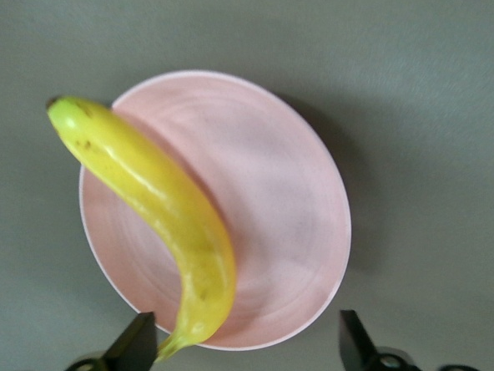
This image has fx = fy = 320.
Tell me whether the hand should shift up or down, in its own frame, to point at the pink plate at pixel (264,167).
up
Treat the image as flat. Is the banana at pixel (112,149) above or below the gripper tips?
above
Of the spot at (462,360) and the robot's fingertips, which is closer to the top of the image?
the robot's fingertips
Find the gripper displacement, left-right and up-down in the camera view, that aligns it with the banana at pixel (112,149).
left by 8 centimeters, up by 9 centimeters
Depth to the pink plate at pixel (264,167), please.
22 centimeters
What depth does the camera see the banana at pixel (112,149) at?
19 centimeters
